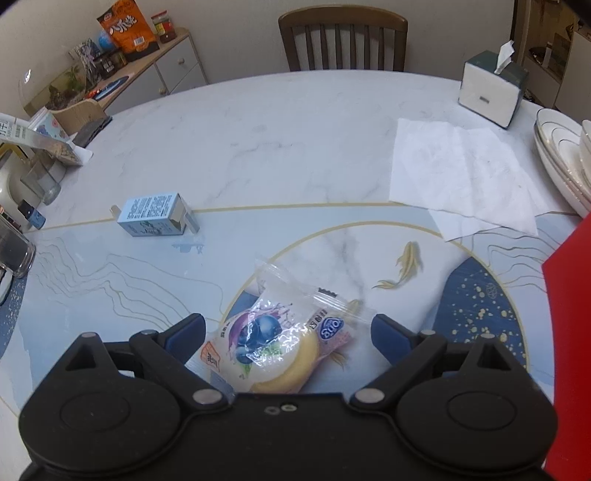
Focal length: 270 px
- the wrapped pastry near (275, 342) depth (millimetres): 145
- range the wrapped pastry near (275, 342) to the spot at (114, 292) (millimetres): 189
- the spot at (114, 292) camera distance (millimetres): 233
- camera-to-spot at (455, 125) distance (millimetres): 279
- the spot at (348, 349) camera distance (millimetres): 178
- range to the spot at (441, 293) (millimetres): 185
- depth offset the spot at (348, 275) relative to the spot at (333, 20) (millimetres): -489
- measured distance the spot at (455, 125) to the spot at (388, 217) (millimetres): 192
